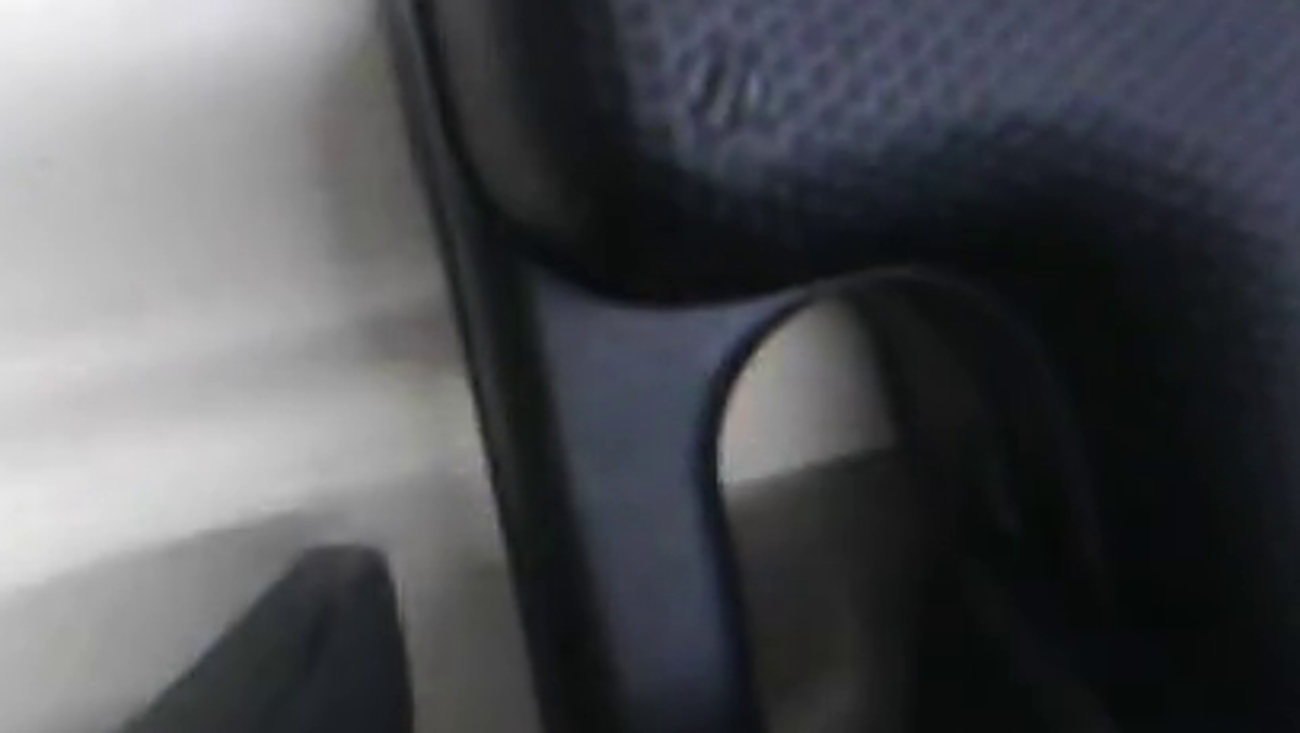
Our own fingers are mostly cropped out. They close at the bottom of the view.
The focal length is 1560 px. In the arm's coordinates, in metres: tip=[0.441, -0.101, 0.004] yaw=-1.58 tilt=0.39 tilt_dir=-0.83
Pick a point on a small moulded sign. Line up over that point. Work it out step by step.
Small moulded sign: pixel (731, 94)
Going straight down, the gripper lands at: (672, 723)
Offset right in the image ≈ -0.005 m, ignoring height (the point only appears right of the landing spot because of the viewpoint)
Offset up in the image ≈ 0.046 m
Image right, in the arm's axes = (cos(yaw), sin(yaw)) = (cos(-1.58), sin(-1.58)) = (-0.009, -1.000)
Image up, in the arm's axes = (-sin(yaw), cos(yaw)) = (1.000, -0.009)
Move = offset right * image right + offset up * image up = -0.005 * (-0.009, -1.000) + 0.046 * (1.000, -0.009) = (0.046, 0.005) m
Target = tip + move = (0.441, -0.101) + (0.046, 0.005) = (0.487, -0.096) m
Length of the move = sqrt(0.046^2 + 0.005^2) = 0.046 m
Lined up before the move (within 0.02 m)? 0.046 >= 0.02, so no
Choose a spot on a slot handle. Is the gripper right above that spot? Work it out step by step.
Slot handle: pixel (610, 565)
Going straight down, the gripper lands at: (672, 723)
Offset right in the image ≈ -0.007 m
Offset up in the image ≈ 0.016 m
Image right, in the arm's axes = (cos(yaw), sin(yaw)) = (cos(-1.58), sin(-1.58)) = (-0.009, -1.000)
Image up, in the arm's axes = (-sin(yaw), cos(yaw)) = (1.000, -0.009)
Move = offset right * image right + offset up * image up = -0.007 * (-0.009, -1.000) + 0.016 * (1.000, -0.009) = (0.016, 0.007) m
Target = tip + move = (0.441, -0.101) + (0.016, 0.007) = (0.457, -0.094) m
Length of the move = sqrt(0.016^2 + 0.007^2) = 0.017 m
Lined up (within 0.02 m)? 0.017 < 0.02, so yes
